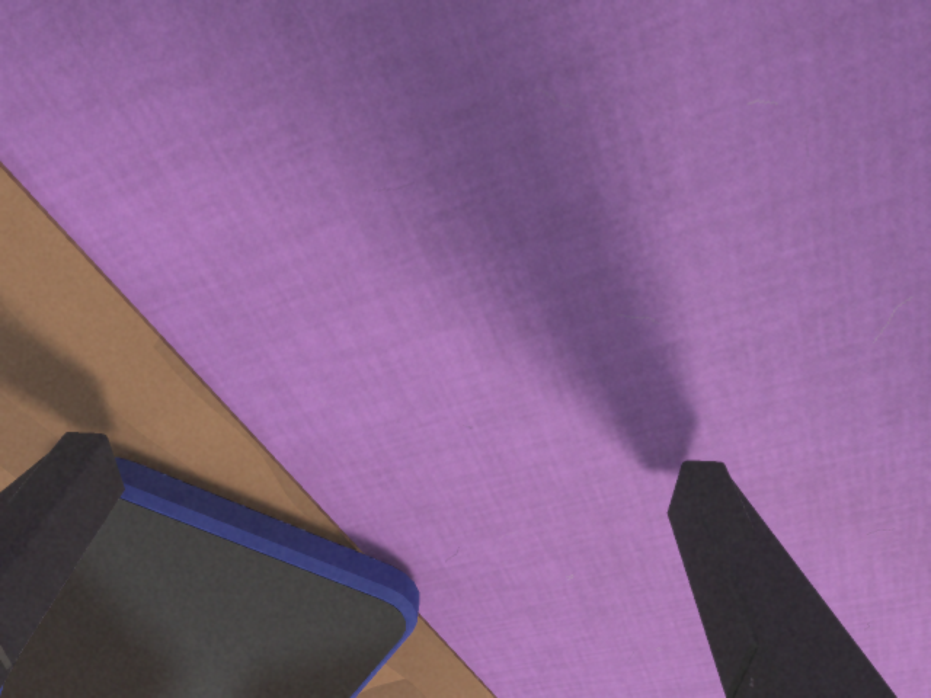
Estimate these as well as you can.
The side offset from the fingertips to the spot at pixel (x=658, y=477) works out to 1.8 in right.
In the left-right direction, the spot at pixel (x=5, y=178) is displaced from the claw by 2.1 in left.
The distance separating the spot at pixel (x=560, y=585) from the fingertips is 1.9 in.
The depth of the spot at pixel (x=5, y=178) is 3.6 in.
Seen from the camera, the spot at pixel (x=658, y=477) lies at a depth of 4.6 in.
